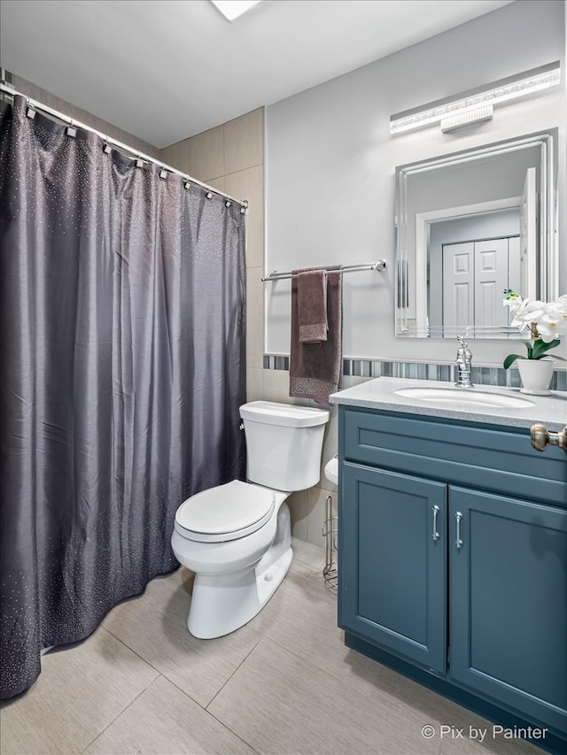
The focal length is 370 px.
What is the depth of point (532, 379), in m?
1.320
